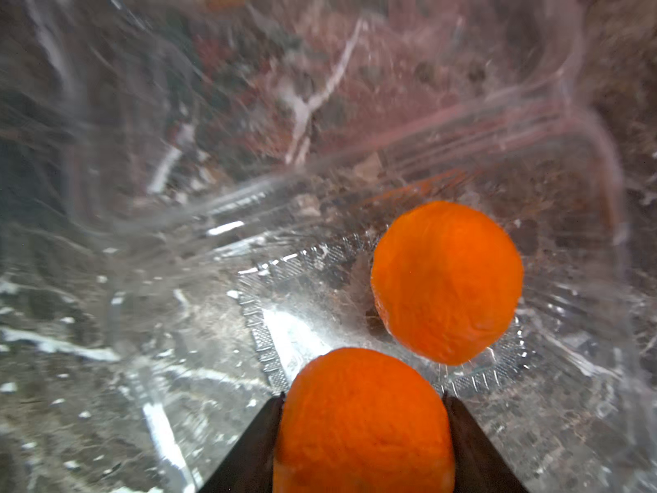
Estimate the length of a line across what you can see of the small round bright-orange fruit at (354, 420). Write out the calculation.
True size ≈ 4.6 cm
Edge pixels: (281, 420), (448, 420)
Apparent size = 448 - 281 = 167 px
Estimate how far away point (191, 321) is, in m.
0.150
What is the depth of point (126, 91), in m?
0.134
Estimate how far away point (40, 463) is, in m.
0.165
